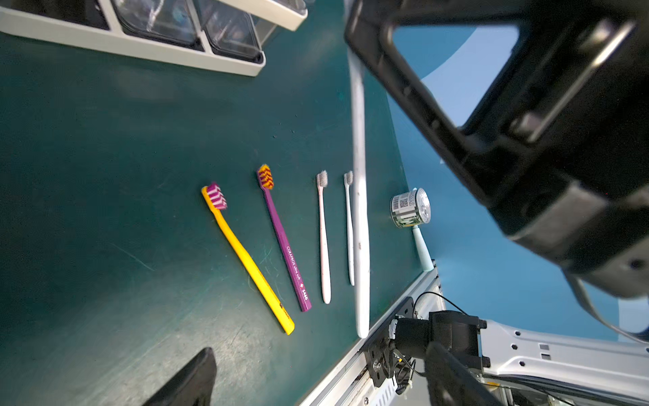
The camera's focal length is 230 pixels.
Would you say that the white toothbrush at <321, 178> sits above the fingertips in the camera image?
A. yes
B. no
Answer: A
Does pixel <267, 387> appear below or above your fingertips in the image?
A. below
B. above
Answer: A
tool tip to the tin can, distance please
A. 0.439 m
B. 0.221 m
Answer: A
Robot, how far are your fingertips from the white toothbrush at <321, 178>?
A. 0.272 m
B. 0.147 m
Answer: A
